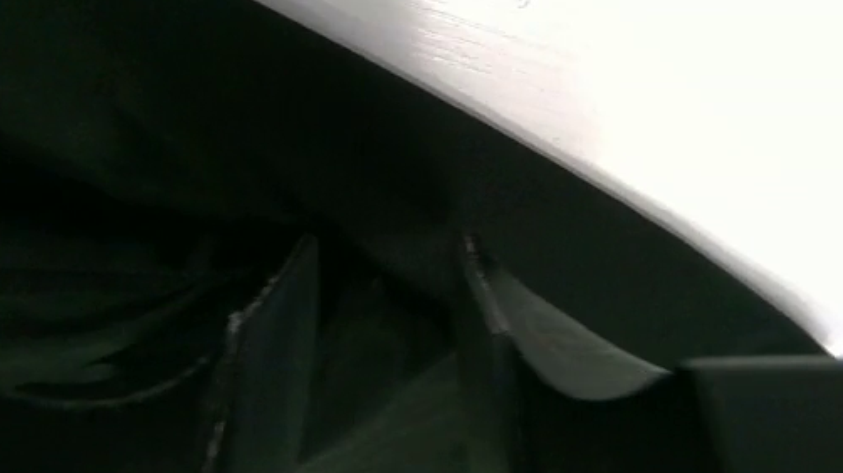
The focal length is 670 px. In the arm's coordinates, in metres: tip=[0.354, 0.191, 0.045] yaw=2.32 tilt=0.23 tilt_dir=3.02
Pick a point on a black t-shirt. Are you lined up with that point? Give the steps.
Black t-shirt: pixel (69, 173)
Where the gripper would land: (377, 211)
Error right in the image ≈ -0.062 m
Error up in the image ≈ 0.023 m
Image right, in the arm's axes = (cos(yaw), sin(yaw)) = (cos(2.32), sin(2.32)) = (-0.681, 0.732)
Image up, in the arm's axes = (-sin(yaw), cos(yaw)) = (-0.732, -0.681)
Move = error right × image right + error up × image up = -0.062 × (-0.681, 0.732) + 0.023 × (-0.732, -0.681) = (0.025, -0.061) m
New position = tip + move = (0.354, 0.191) + (0.025, -0.061) = (0.379, 0.130) m
Length of the move = √(0.025² + (-0.061)²) = 0.066 m
Lined up (within 0.02 m)? 0.066 ≥ 0.02, so no
